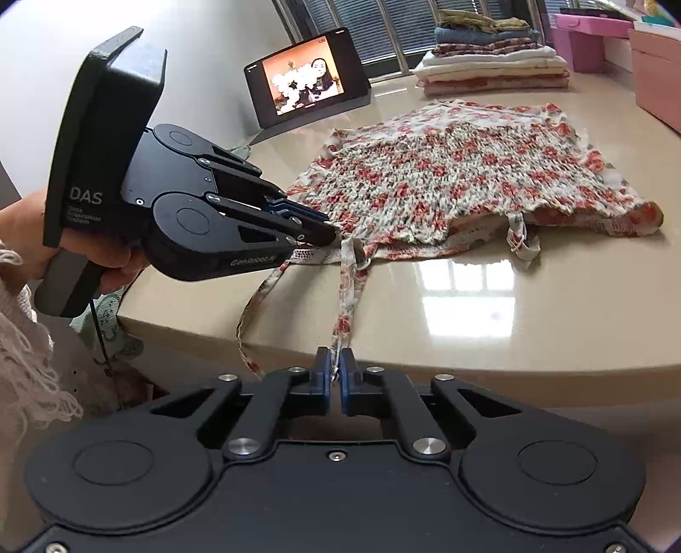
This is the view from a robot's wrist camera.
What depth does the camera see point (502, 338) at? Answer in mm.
I'd estimate 141 mm.

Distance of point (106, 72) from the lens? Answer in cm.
Approximately 6.9 cm.

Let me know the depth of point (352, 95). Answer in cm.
Point (352, 95) sits about 64.8 cm away.

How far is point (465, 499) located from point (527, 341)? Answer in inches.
Looks like 4.7 in.

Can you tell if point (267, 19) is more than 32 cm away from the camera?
yes

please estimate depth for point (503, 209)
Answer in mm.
Its depth is about 179 mm.

